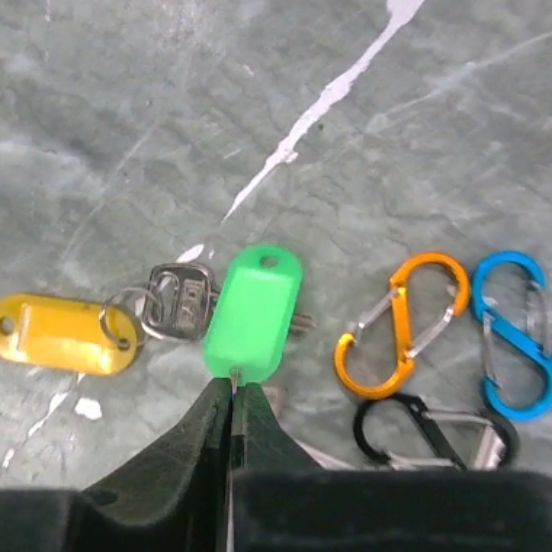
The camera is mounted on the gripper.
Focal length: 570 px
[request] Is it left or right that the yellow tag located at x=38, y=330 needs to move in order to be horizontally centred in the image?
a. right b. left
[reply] a.
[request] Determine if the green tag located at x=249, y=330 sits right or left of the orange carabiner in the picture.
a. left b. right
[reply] a.
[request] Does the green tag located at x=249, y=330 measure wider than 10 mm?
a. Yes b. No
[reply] a.
